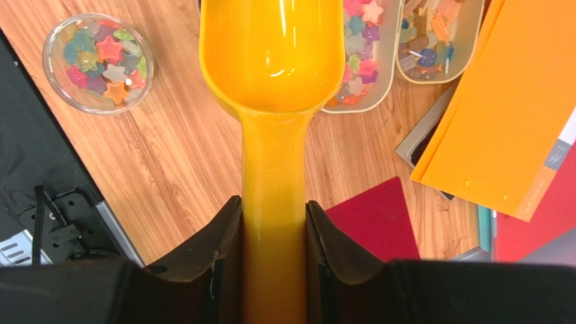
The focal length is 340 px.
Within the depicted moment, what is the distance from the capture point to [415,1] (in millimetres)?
390

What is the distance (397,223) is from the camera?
0.512 metres

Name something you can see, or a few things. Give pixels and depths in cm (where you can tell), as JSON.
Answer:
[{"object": "yellow scoop", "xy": [277, 51], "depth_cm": 15.6}, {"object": "clear jar", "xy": [98, 63]}]

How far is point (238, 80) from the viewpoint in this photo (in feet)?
0.477

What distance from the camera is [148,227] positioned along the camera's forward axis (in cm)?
40.7

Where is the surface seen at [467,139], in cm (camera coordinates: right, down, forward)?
(22.6, -2.8, 43.4)

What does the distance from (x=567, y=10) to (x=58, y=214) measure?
657 mm

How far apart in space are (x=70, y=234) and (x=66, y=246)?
1.7 cm

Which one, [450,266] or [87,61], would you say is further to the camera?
[87,61]

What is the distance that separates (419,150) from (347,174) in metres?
0.098

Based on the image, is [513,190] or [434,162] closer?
[434,162]

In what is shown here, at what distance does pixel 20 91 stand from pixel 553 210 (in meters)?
0.762

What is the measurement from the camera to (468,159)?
0.444 meters

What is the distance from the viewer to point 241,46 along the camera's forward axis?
0.151m

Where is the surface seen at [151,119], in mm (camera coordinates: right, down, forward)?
(-148, -46, 365)

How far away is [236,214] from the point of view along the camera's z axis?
0.119m

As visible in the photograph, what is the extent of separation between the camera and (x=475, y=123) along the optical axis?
43.1cm

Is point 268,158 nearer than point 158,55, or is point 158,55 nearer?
point 268,158
